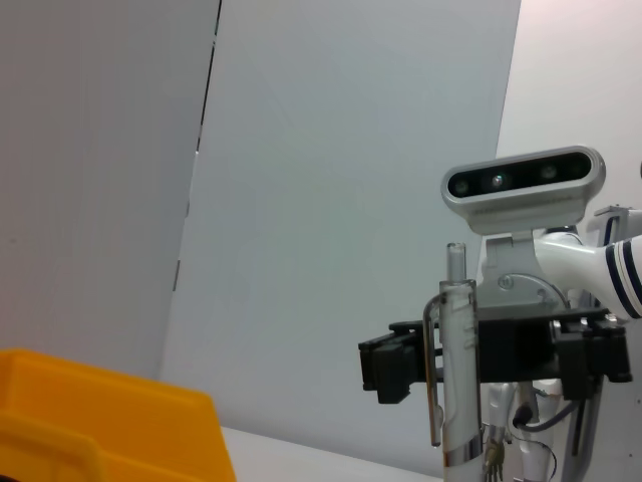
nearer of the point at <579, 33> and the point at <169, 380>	point at <169, 380>
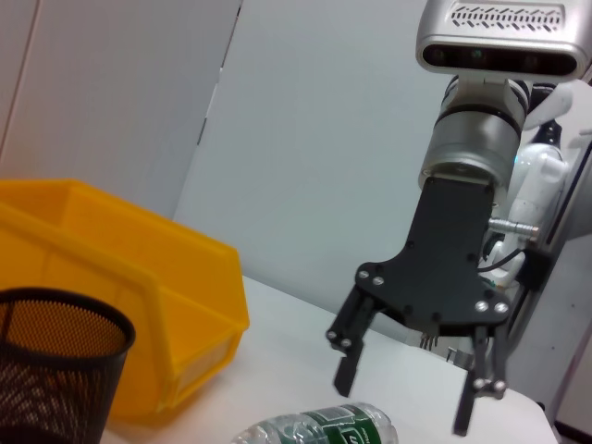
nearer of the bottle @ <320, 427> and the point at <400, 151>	bottle @ <320, 427>
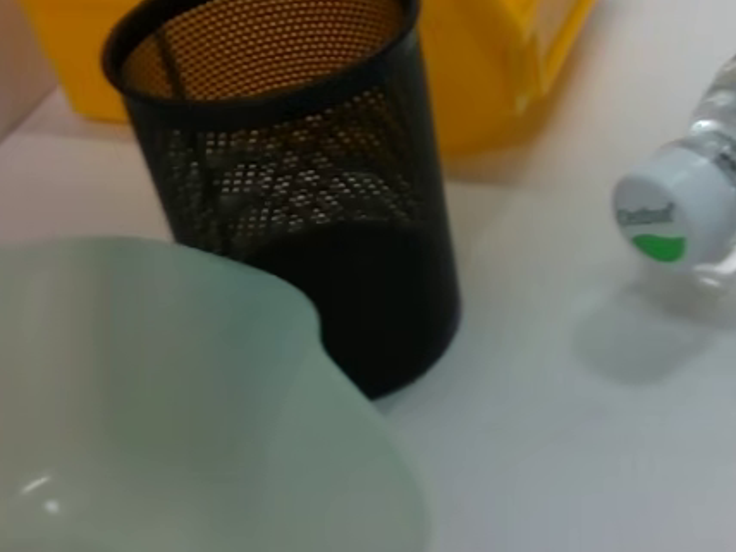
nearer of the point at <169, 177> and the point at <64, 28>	point at <169, 177>
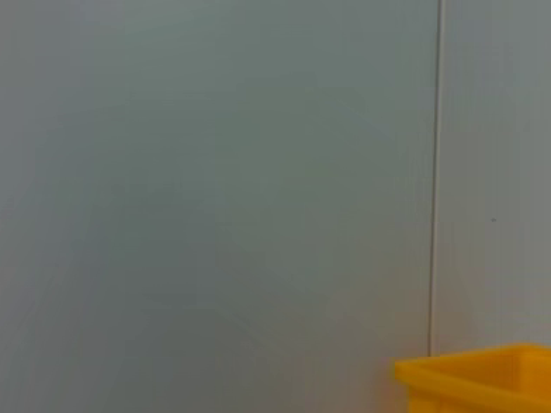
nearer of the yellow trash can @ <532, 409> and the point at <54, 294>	point at <54, 294>
